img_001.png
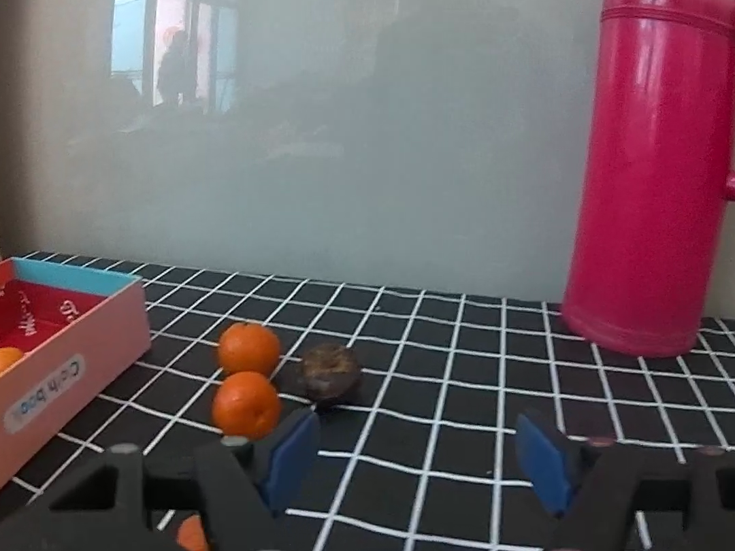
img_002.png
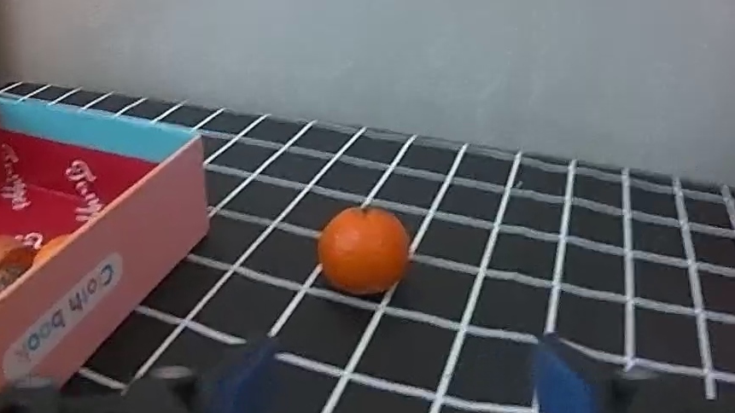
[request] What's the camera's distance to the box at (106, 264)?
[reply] Roughly 246 mm.
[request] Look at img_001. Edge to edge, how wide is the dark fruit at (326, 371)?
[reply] 42 mm or so.
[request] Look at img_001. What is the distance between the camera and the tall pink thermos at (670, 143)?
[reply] The tall pink thermos at (670, 143) sits about 347 mm away.
